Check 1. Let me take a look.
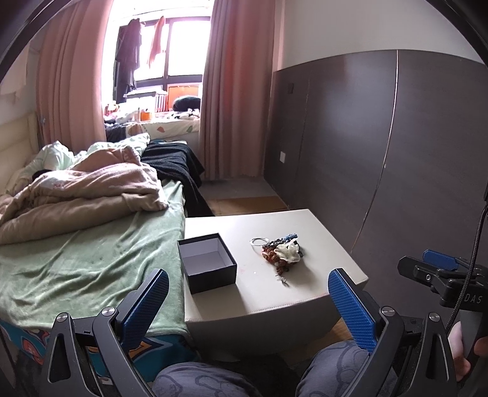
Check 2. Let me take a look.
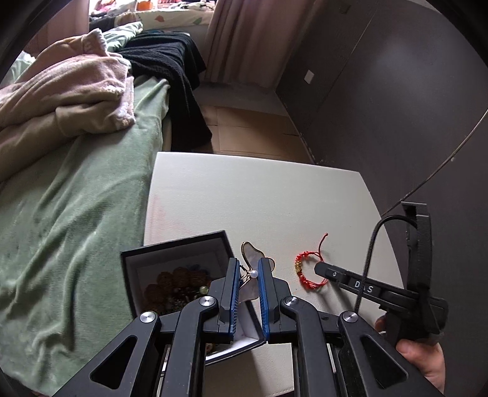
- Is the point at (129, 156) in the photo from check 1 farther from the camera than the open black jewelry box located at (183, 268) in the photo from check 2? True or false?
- True.
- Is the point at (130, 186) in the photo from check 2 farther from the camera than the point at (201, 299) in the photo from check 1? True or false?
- False.
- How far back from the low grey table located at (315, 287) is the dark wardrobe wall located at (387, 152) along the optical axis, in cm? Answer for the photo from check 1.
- 25.4 cm.
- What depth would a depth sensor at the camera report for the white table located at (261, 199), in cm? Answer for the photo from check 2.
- 28.8 cm.
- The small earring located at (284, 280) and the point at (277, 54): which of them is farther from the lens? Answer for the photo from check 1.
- The point at (277, 54).
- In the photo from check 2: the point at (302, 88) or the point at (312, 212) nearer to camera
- The point at (312, 212).
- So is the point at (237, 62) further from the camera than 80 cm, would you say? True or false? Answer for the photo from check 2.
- True.
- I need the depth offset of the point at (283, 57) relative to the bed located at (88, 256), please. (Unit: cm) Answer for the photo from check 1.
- 105.7 cm.
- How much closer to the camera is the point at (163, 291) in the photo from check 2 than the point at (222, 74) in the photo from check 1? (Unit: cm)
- 130.5 cm.
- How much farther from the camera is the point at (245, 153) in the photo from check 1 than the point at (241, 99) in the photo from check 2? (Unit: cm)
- 56.4 cm.
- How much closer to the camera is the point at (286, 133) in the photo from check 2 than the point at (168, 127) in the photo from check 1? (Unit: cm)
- 48.9 cm.
